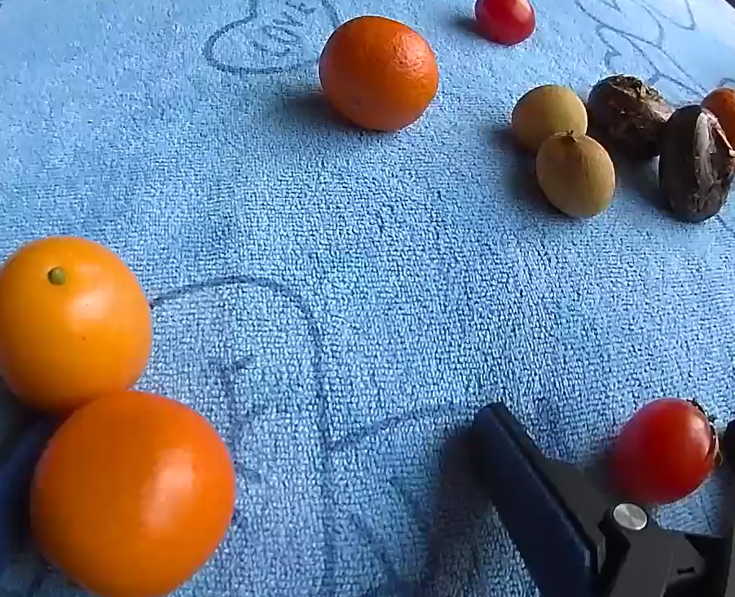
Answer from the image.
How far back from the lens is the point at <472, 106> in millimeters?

Around 178 millimetres.

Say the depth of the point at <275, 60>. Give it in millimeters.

Around 177 millimetres.

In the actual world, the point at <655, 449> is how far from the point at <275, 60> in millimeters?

Around 180 millimetres.

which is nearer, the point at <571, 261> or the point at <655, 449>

The point at <655, 449>.

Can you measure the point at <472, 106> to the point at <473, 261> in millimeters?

Around 74 millimetres.

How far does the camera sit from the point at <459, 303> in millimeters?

Around 132 millimetres.

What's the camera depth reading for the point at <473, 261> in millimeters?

Around 139 millimetres.

